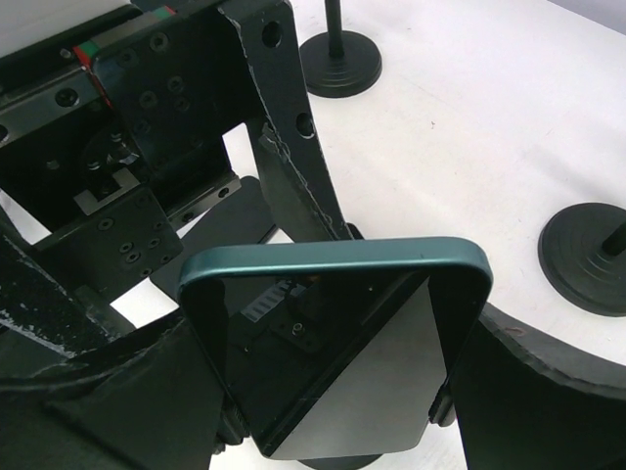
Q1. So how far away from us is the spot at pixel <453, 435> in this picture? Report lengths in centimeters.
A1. 31.7 centimeters.

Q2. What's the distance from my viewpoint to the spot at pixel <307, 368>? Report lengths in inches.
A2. 4.6 inches.

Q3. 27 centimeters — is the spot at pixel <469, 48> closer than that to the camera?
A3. No.

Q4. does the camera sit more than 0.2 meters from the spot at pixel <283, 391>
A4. No.

